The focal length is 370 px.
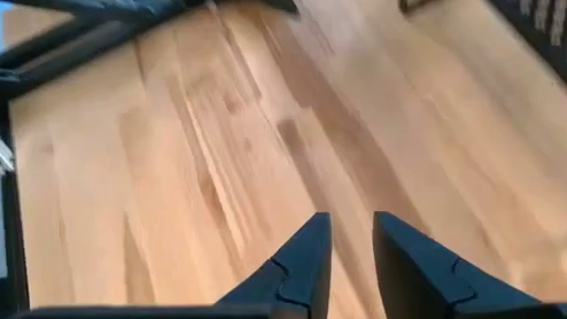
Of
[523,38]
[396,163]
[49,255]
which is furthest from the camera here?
[49,255]

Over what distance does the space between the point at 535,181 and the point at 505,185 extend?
0.028 meters

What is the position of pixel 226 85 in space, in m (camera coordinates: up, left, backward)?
(0.090, 0.067, -0.464)

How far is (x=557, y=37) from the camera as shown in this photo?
238 millimetres

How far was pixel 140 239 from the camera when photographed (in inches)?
16.26

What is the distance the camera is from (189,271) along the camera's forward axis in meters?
0.382

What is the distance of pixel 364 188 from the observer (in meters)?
0.367

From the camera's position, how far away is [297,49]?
45.5 centimetres

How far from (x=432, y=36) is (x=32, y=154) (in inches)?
20.45

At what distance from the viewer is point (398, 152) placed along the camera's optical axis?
38.5cm

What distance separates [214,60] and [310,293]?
1.503 feet

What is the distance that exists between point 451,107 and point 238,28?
0.943 ft

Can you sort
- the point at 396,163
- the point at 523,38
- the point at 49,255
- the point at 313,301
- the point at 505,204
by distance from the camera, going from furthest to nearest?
the point at 49,255 > the point at 396,163 > the point at 505,204 > the point at 523,38 > the point at 313,301

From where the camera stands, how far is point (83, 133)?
0.497m

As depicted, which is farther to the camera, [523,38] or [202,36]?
[202,36]

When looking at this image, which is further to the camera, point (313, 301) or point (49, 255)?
point (49, 255)

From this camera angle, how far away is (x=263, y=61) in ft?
1.518

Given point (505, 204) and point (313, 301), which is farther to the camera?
point (505, 204)

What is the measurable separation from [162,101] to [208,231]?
0.185 meters

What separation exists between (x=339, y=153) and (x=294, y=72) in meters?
0.120

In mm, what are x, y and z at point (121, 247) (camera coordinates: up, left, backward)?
(-94, 172, -416)

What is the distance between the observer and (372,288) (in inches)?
13.08

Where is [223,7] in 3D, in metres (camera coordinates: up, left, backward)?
(0.207, 0.080, -0.518)
